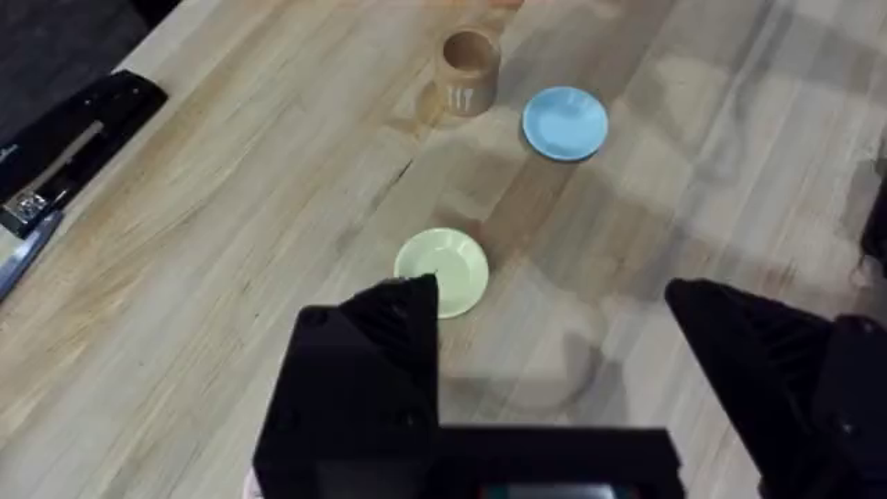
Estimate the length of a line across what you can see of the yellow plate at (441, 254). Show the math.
Physical size ≈ 7.8 cm
Opposite edges: (414, 237), (478, 300)
Size in the image = √((478 - 414)² + (300 - 237)²) = 90 px
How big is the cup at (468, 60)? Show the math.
Physical size ≈ 7.7 cm
Opposite edges: (468, 27), (468, 115)
Size in the image = 115 - 27 = 88 px
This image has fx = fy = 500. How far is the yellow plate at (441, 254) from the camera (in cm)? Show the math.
Distance from the camera = focal length · physical size / size in the image = 500 · 7.8 / 90 = 43.3 cm
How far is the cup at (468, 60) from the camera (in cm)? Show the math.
Distance from the camera = focal length · physical size / size in the image = 500 · 7.7 / 88 = 43.8 cm
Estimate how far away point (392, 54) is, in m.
0.514
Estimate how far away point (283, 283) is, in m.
0.435
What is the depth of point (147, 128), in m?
0.488
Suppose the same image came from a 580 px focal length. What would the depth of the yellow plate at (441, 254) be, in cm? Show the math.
Distance from the camera = focal length · physical size / size in the image = 580 · 7.8 / 90 = 50.3 cm
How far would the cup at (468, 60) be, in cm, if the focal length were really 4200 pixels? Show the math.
Distance from the camera = focal length · physical size / size in the image = 4200 · 7.7 / 88 = 367.5 cm
